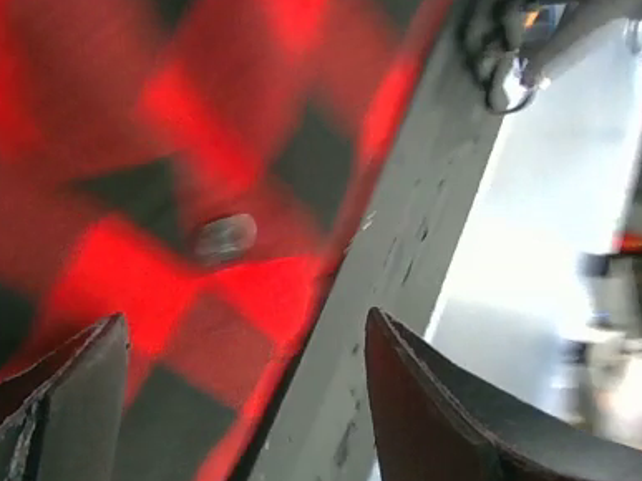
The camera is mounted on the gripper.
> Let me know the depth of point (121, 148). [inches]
5.8 inches
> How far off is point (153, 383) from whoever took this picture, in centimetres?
17.4 centimetres
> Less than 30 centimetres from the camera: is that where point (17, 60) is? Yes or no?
yes
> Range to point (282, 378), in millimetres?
289 millimetres
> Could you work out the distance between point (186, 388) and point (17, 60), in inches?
4.0 inches
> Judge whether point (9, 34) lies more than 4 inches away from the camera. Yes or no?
yes
